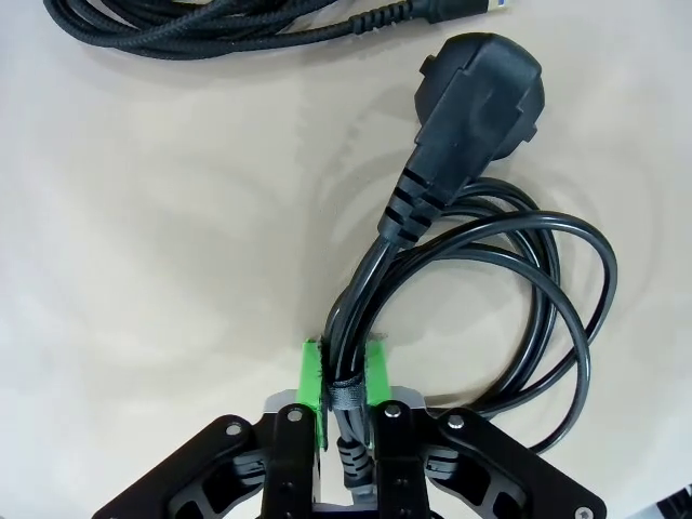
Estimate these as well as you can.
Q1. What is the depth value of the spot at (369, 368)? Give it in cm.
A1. I'd say 13.0 cm.

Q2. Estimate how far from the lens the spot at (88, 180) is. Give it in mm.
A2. Maybe 122 mm.

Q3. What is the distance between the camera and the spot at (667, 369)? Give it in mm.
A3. I'd estimate 179 mm.

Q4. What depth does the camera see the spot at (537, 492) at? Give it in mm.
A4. It's roughly 73 mm from the lens.

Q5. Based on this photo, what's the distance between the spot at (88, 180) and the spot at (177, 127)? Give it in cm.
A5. My estimate is 4.2 cm.

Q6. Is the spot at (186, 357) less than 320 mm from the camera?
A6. yes

